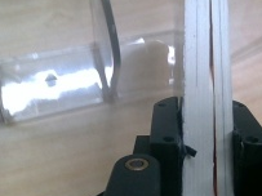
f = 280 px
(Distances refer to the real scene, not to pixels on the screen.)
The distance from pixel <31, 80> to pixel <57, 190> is 8.5 cm.
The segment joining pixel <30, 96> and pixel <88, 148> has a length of 5.9 cm.
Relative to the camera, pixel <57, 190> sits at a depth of 21.7 cm.
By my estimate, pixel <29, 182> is 21.7 cm from the camera.
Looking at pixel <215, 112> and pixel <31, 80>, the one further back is pixel <31, 80>.
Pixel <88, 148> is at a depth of 22.3 cm.
